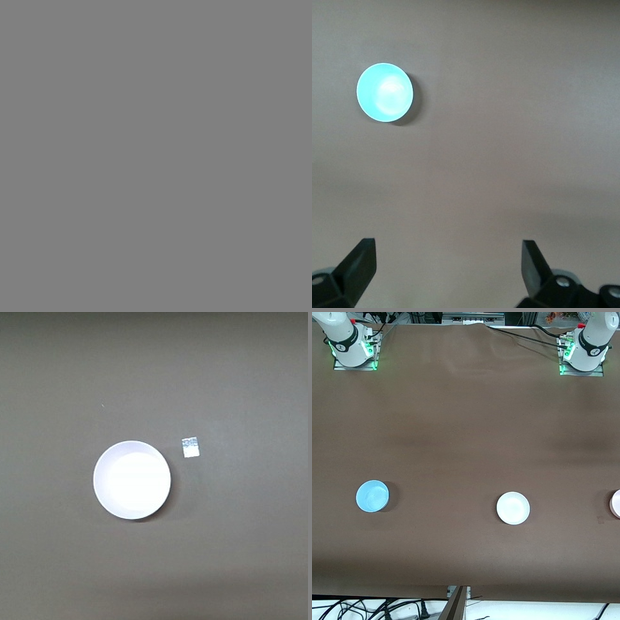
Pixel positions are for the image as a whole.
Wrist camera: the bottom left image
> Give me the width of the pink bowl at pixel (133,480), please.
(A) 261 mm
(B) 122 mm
(B) 122 mm
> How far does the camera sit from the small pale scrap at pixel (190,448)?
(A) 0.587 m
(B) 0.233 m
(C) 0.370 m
(A) 0.587 m
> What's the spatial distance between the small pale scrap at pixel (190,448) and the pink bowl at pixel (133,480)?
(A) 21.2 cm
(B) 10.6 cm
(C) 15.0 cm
(B) 10.6 cm
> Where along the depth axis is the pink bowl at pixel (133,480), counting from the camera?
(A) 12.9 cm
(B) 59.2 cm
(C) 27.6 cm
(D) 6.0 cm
(B) 59.2 cm
